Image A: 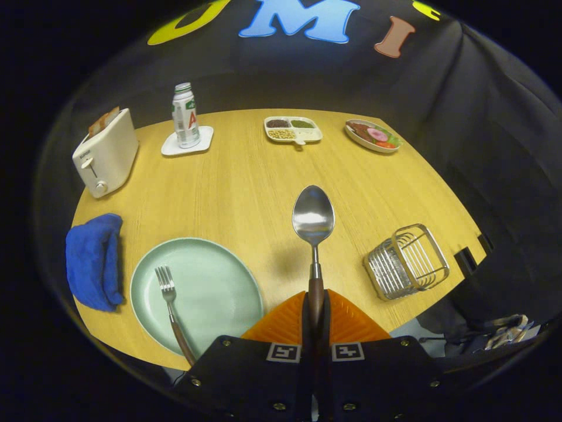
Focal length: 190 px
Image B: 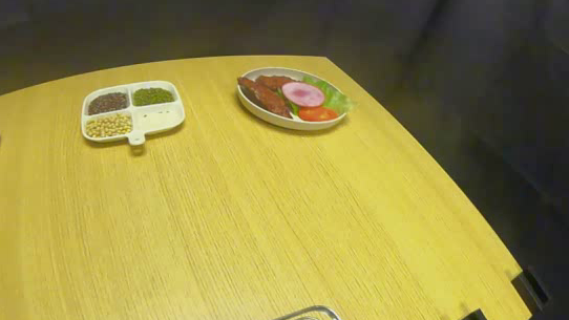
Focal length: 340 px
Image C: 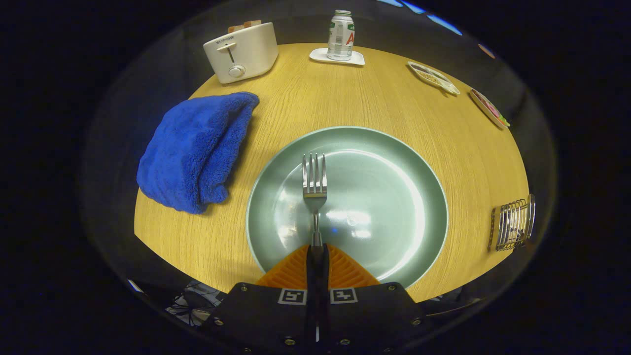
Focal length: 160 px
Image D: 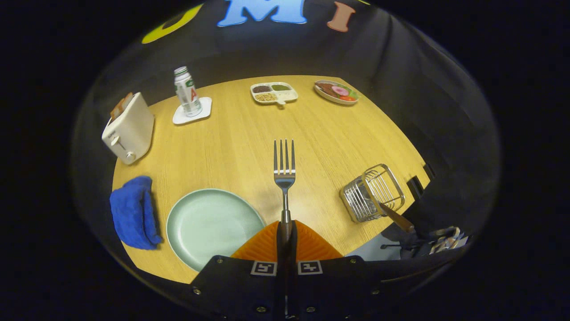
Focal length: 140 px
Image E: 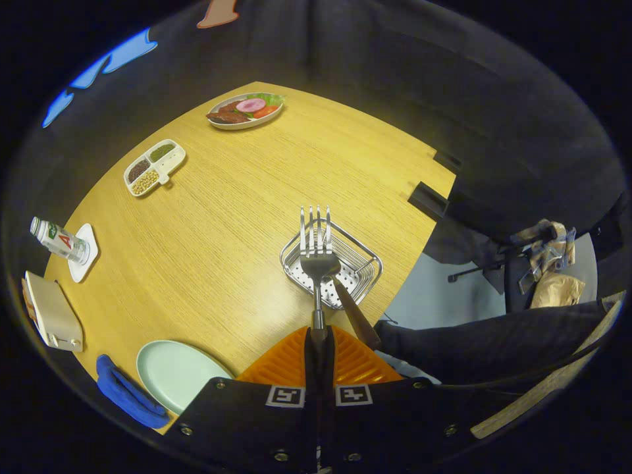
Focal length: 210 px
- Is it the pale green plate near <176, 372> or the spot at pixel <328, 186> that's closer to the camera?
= pale green plate near <176, 372>
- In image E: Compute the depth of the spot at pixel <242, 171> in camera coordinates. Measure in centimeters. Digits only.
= 38.4
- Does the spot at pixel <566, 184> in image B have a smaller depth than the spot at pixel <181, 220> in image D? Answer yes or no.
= no
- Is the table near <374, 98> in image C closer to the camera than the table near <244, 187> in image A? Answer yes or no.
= yes
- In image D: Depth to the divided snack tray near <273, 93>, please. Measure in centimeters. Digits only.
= 46.5
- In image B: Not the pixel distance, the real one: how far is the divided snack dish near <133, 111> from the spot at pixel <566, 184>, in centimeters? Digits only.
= 83.3
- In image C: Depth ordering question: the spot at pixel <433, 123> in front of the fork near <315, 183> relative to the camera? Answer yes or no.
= no
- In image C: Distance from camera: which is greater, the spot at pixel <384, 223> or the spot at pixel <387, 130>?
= spot at pixel <387, 130>
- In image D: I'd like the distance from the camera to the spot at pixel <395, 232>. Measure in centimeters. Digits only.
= 107.8
